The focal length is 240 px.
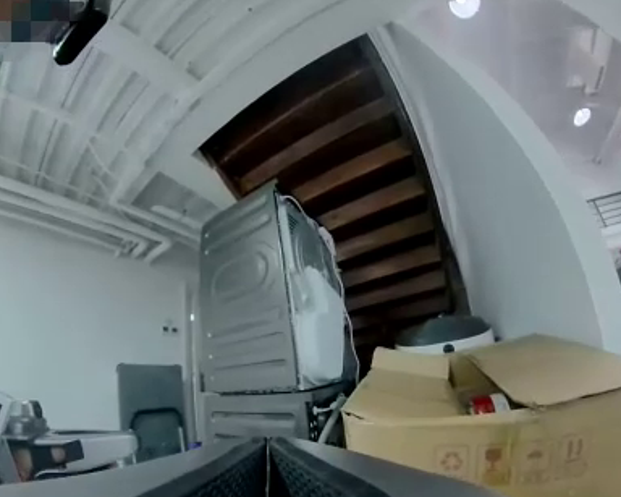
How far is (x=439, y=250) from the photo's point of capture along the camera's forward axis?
1.843 meters

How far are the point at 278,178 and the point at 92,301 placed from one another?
5.993ft

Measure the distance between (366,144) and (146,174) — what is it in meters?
1.485

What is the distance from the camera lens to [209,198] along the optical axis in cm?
182.6

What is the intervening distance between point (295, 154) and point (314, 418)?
152.4 centimetres

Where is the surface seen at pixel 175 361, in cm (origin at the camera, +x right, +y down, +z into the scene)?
(-131.5, 105.5, 196.6)

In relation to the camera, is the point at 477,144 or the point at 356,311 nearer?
the point at 477,144

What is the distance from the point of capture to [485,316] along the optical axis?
4.872ft

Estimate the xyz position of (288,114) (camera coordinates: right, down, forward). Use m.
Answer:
(-0.116, -0.829, 1.482)

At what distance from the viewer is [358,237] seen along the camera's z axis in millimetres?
1948

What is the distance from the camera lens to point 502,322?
1.133 meters

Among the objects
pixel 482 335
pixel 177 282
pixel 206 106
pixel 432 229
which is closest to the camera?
pixel 482 335

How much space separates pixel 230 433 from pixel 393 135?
73.07 inches

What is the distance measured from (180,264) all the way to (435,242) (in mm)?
2504

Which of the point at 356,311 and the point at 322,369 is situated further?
the point at 356,311

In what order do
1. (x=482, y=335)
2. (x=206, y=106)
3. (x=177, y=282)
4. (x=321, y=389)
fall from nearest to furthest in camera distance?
(x=321, y=389)
(x=482, y=335)
(x=206, y=106)
(x=177, y=282)

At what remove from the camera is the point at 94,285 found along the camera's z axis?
1.633 meters

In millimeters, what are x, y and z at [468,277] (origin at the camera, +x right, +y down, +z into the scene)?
(1283, 180, 1850)

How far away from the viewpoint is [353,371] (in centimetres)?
96.4

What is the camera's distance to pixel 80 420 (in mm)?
1029

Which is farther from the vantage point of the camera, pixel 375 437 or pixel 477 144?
pixel 477 144

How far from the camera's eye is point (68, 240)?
1585 millimetres

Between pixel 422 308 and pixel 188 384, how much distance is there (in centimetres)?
238.9
